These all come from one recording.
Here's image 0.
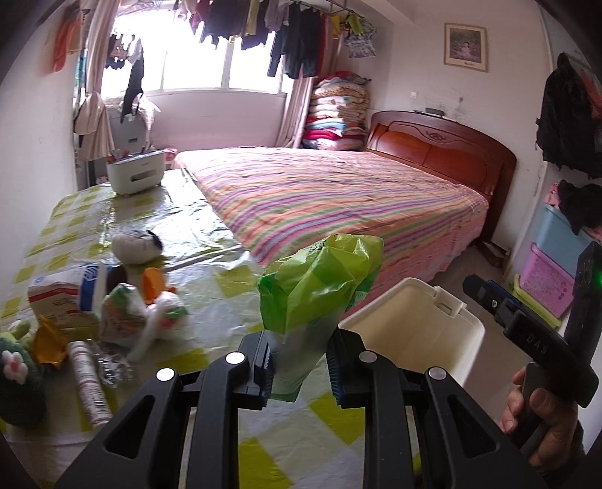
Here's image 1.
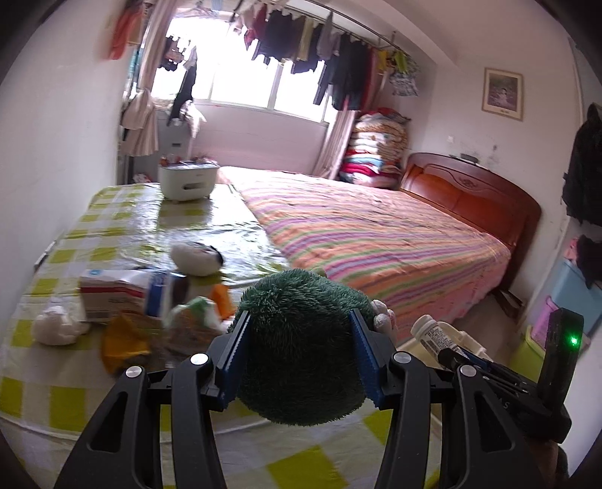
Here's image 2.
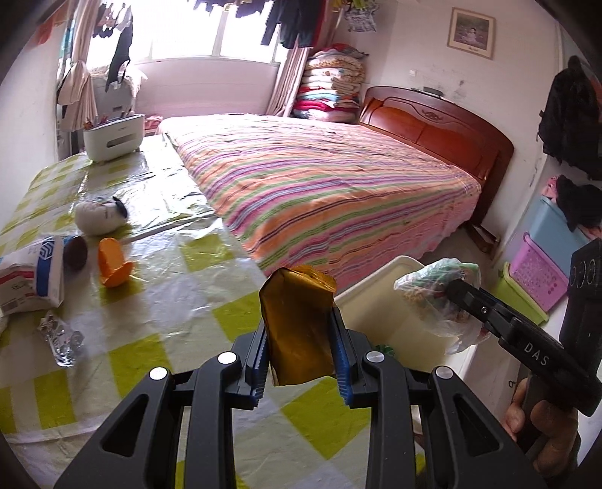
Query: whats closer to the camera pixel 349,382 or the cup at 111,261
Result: Pixel 349,382.
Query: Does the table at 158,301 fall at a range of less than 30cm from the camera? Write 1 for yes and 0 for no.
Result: 1
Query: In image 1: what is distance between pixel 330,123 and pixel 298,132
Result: 47.8cm.
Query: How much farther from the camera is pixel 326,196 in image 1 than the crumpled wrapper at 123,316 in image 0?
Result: 97.1cm.
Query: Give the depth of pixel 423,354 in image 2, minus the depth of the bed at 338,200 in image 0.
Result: -32.0cm.
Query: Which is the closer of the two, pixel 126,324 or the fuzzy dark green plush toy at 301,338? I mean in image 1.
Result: The fuzzy dark green plush toy at 301,338.
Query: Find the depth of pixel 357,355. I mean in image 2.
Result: 8.3cm.
